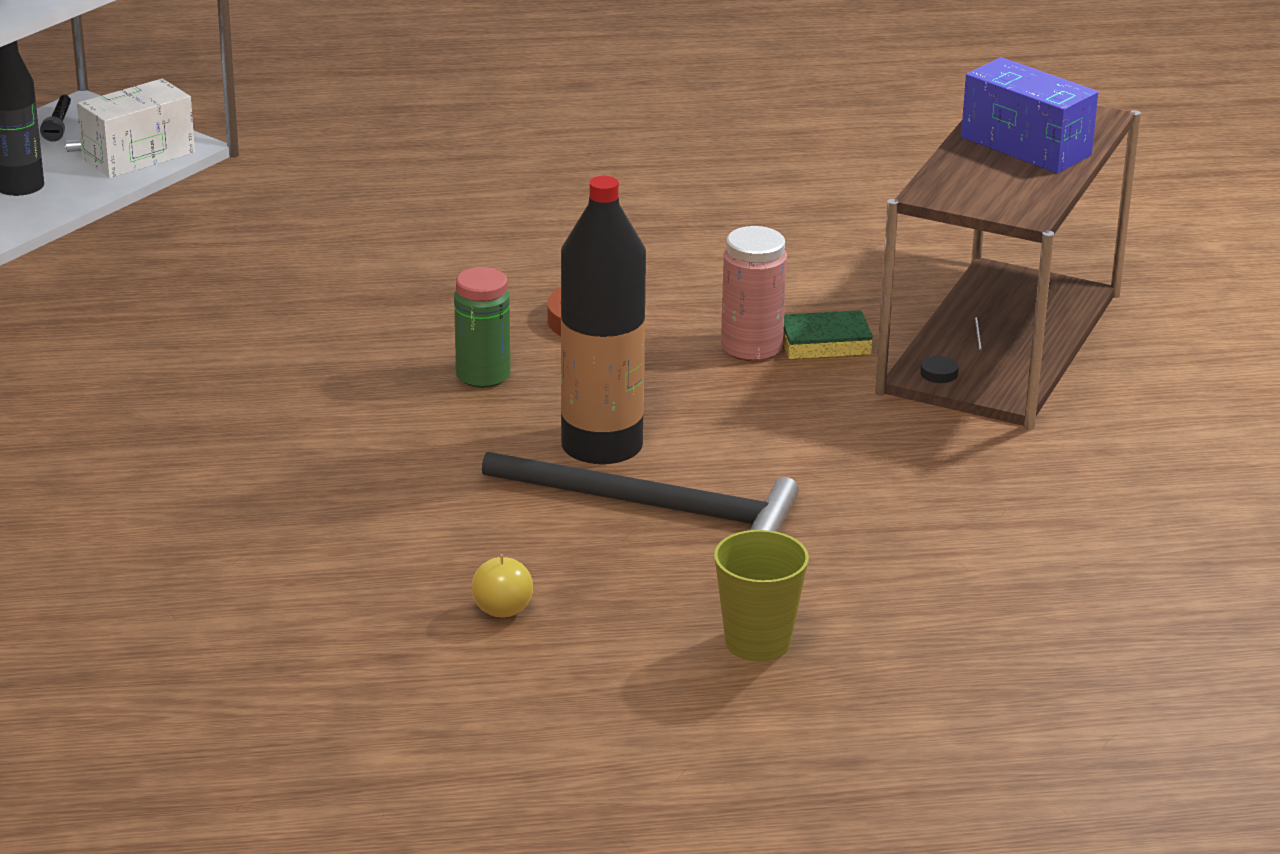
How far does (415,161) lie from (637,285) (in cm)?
79.8

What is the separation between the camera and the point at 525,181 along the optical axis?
3.578 meters

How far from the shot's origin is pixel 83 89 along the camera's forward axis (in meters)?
3.762

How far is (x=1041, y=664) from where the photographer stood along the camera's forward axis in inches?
106.03

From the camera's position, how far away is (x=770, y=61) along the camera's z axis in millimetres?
3913

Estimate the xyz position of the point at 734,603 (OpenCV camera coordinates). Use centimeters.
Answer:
(8.9, 16.6, 265.7)

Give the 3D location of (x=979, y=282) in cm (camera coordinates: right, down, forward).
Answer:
(40.1, -17.1, 333.2)

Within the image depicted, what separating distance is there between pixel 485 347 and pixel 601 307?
241mm

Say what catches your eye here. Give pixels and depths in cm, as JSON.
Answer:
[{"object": "jar", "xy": [482, 327], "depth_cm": 308.4}, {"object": "sponge", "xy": [826, 335], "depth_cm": 319.0}]

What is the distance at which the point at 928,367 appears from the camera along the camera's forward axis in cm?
313.3

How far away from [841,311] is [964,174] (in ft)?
0.830

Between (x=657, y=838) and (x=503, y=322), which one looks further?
(x=503, y=322)

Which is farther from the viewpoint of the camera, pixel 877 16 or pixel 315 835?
pixel 877 16

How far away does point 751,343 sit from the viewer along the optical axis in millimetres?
3171

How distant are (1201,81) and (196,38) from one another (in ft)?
4.588

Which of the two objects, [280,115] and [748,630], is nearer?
[748,630]

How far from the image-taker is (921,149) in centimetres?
367.5

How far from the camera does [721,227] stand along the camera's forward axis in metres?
3.475
